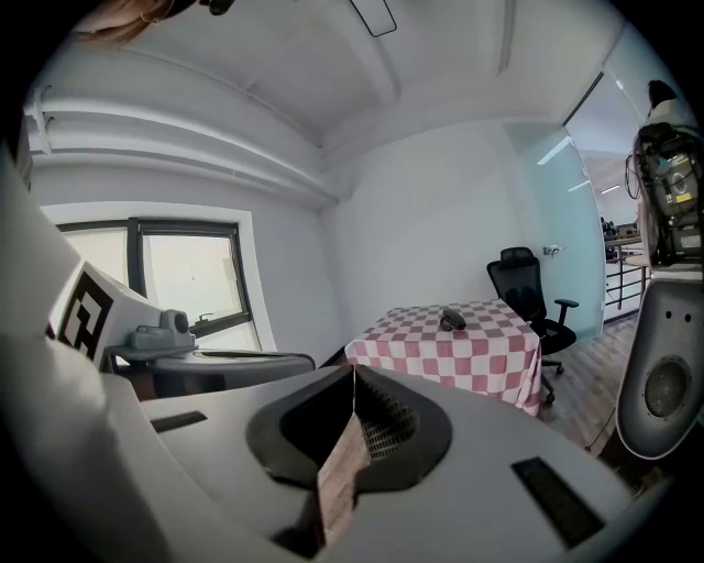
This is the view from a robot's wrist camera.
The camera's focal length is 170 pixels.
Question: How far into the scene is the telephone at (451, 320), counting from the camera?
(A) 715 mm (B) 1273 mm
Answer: (A) 715 mm

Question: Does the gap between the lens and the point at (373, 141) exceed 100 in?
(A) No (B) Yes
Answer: (A) No

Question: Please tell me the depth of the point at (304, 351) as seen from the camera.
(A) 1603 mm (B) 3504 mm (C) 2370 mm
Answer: (A) 1603 mm

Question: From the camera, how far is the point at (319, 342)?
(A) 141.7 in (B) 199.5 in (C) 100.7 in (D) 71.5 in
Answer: (D) 71.5 in

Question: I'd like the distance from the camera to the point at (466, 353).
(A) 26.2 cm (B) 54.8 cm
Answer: (B) 54.8 cm

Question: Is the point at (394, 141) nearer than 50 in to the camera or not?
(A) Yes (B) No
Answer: (B) No

